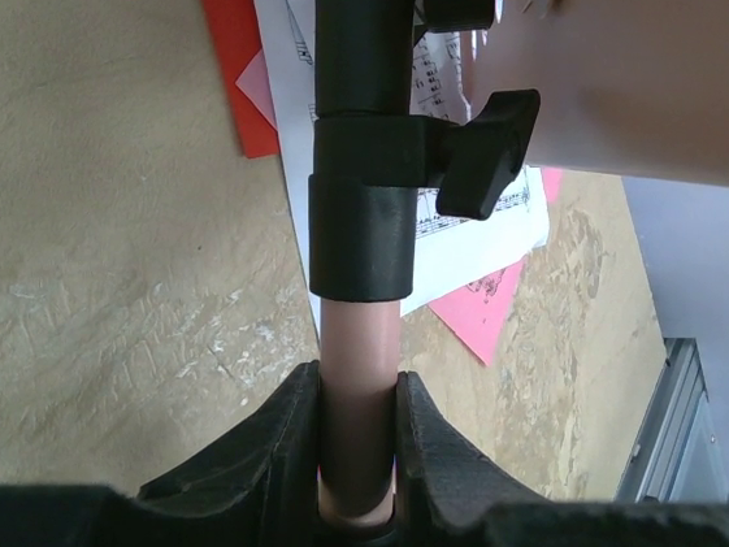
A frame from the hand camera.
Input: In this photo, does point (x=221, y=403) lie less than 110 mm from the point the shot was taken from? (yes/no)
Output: no
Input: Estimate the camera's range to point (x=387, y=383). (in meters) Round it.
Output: Point (x=387, y=383) sits about 0.12 m away.
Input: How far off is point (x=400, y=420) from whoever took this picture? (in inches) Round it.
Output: 4 in.
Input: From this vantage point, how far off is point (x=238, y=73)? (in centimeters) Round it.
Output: Around 21 cm.
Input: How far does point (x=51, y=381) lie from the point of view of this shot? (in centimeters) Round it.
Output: Close to 17 cm.
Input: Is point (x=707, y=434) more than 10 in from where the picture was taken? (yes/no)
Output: yes
